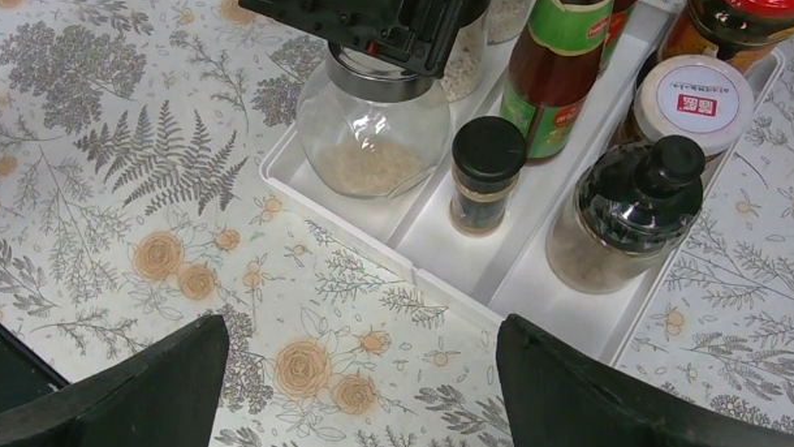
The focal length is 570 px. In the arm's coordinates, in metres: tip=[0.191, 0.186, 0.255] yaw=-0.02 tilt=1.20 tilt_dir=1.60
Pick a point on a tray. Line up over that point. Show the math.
Tray: at (484, 274)
Going straight down, the gripper lands at: (411, 394)
Gap right in the image ≈ 0.054 m
Gap up in the image ≈ 0.083 m
Image right, in the arm's axes = (cos(yaw), sin(yaw)) = (cos(-0.02), sin(-0.02)) = (1.000, -0.020)
Image up, in the arm's axes = (-sin(yaw), cos(yaw)) = (0.020, 1.000)
Move = gap right · image right + gap up · image up = 0.054 · (1.000, -0.020) + 0.083 · (0.020, 1.000) = (0.056, 0.082) m
New position = tip + move = (0.191, 0.186) + (0.056, 0.082) = (0.247, 0.268) m
Distance to move = √(0.056² + 0.082²) = 0.099 m
Lined up to begin with (within 0.02 m)? 0.099 ≥ 0.02, so no
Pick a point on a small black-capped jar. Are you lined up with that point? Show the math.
Small black-capped jar: at (488, 144)
Going straight down, the gripper lands at: (411, 394)
Gap right in the image ≈ 0.052 m
Gap up in the image ≈ 0.128 m
Image right, in the arm's axes = (cos(yaw), sin(yaw)) = (cos(-0.02), sin(-0.02)) = (1.000, -0.020)
Image up, in the arm's axes = (-sin(yaw), cos(yaw)) = (0.020, 1.000)
Move = gap right · image right + gap up · image up = 0.052 · (1.000, -0.020) + 0.128 · (0.020, 1.000) = (0.055, 0.127) m
New position = tip + move = (0.191, 0.186) + (0.055, 0.127) = (0.246, 0.313) m
Distance to move = √(0.055² + 0.127²) = 0.138 m
Lined up (within 0.02 m)? 0.138 ≥ 0.02, so no
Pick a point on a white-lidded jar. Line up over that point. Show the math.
White-lidded jar: at (695, 98)
Going straight down, the gripper lands at: (411, 394)
Gap right in the image ≈ 0.171 m
Gap up in the image ≈ 0.154 m
Image right, in the arm's axes = (cos(yaw), sin(yaw)) = (cos(-0.02), sin(-0.02)) = (1.000, -0.020)
Image up, in the arm's axes = (-sin(yaw), cos(yaw)) = (0.020, 1.000)
Move = gap right · image right + gap up · image up = 0.171 · (1.000, -0.020) + 0.154 · (0.020, 1.000) = (0.174, 0.151) m
New position = tip + move = (0.191, 0.186) + (0.174, 0.151) = (0.365, 0.337) m
Distance to move = √(0.174² + 0.151²) = 0.230 m
Lined up to begin with (within 0.02 m)? 0.230 ≥ 0.02, so no
